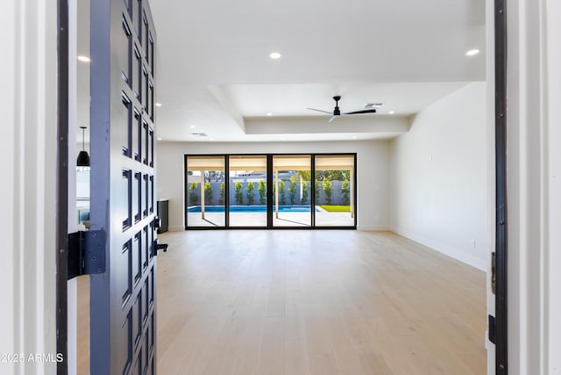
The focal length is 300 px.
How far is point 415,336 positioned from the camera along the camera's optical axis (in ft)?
8.01

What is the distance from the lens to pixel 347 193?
340 inches

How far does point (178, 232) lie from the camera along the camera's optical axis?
8.18m

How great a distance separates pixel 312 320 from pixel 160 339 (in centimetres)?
129

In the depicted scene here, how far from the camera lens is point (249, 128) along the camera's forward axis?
279 inches

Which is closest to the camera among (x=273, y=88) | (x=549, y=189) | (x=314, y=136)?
(x=549, y=189)

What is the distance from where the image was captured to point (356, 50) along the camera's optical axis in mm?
3012

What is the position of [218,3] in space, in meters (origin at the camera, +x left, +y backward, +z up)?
(0.46, -2.24, 1.37)

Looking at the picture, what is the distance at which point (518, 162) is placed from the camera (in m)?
0.63

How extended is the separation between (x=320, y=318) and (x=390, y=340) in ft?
2.09

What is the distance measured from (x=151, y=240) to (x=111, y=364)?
679mm

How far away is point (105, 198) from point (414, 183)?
684cm

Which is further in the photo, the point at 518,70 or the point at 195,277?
the point at 195,277

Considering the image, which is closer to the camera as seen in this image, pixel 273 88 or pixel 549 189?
pixel 549 189

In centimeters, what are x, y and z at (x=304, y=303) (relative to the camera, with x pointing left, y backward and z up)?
(-25, -312, -121)

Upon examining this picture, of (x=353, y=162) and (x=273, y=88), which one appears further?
(x=353, y=162)

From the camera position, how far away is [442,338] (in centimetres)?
241

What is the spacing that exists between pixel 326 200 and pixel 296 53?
592 cm

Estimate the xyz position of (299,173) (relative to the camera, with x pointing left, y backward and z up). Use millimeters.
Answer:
(-544, -8617, 405)

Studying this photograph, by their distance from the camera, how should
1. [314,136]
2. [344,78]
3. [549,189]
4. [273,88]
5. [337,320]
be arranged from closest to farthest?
[549,189], [337,320], [344,78], [273,88], [314,136]

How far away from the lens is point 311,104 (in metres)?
5.76

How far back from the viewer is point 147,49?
1.38m

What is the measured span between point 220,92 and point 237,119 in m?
1.50
